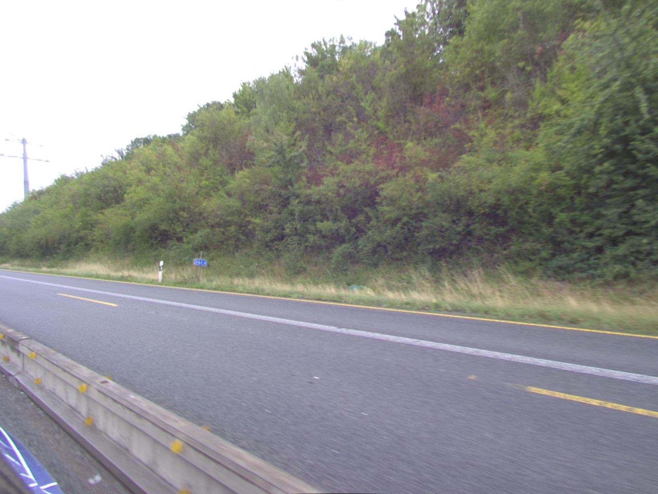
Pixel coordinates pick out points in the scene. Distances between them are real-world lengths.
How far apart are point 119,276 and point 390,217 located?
1969cm

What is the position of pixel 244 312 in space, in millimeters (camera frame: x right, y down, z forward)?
(-2059, 1548, 10104)

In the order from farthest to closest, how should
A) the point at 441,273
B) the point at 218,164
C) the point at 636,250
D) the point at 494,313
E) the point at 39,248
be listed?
the point at 39,248
the point at 218,164
the point at 441,273
the point at 636,250
the point at 494,313

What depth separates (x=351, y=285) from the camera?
570 inches

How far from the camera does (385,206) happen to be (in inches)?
569

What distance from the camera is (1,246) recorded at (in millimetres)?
56390

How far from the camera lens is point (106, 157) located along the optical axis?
50.7 meters

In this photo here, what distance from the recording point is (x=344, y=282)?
14.4 m

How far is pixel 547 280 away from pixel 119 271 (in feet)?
83.2

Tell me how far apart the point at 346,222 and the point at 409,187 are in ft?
9.02

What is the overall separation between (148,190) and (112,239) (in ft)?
16.9

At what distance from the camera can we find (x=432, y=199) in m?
15.7

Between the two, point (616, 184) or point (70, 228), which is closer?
point (616, 184)

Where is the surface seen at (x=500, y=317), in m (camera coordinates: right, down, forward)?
(3.62, 1.45, 8.56)

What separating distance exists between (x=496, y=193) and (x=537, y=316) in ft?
14.2

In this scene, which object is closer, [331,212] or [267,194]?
[331,212]

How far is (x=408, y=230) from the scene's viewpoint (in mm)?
15333

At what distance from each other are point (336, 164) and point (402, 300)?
1128cm

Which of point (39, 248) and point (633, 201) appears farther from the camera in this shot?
point (39, 248)

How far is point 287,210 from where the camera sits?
18462 millimetres

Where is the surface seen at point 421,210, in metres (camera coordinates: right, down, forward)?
(3.09, -1.17, 13.53)

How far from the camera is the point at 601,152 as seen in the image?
32.4 ft

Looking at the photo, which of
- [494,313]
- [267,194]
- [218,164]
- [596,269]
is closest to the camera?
[494,313]
